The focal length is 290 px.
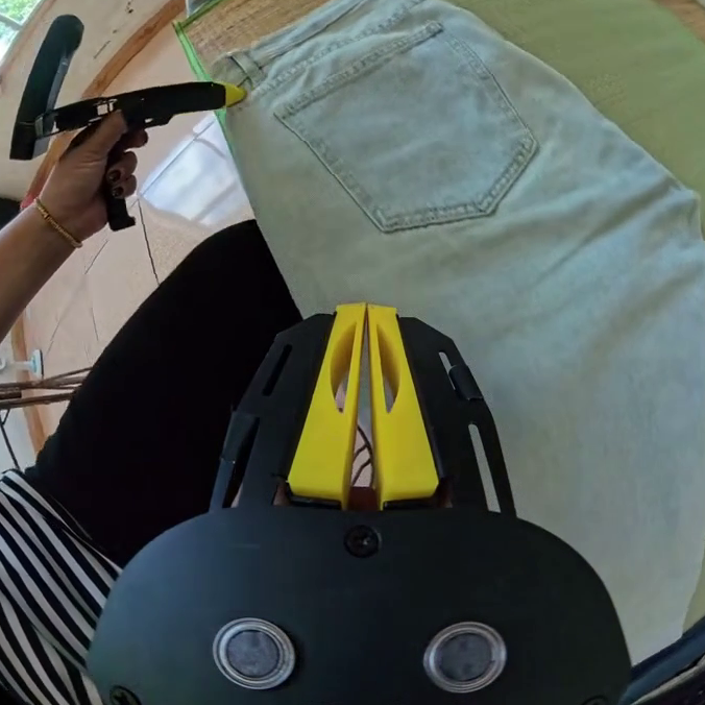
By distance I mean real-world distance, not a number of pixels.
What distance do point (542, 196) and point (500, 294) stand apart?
0.097 metres

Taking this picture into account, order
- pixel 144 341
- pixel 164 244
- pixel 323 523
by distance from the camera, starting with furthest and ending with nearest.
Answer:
pixel 164 244 → pixel 144 341 → pixel 323 523

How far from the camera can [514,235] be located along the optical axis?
0.665 feet

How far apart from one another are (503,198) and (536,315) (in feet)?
0.333

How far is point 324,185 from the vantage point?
230 mm

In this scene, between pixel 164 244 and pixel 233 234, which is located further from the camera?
pixel 164 244

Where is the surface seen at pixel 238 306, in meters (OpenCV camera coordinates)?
(-0.106, -0.041, 0.256)

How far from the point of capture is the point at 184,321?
253 mm

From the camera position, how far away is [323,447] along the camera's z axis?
0.070 meters

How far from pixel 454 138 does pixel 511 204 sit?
3.15 inches

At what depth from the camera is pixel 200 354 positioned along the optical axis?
0.246 metres

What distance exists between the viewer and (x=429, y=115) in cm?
20.4

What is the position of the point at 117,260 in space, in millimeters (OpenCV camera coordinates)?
(-1440, -514, 1379)

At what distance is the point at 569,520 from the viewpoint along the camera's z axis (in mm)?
204

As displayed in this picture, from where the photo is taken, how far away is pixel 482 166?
0.664 ft

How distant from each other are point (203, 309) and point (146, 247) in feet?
4.959

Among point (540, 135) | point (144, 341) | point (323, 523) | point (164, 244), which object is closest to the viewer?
point (323, 523)

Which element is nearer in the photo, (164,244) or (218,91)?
(218,91)

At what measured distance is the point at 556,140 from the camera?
0.176 m

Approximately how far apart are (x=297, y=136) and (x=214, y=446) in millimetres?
301

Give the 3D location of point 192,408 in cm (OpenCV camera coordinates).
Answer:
(-14.2, 5.2, 23.7)

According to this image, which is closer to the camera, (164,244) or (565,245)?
(565,245)

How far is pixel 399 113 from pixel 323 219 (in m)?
0.128
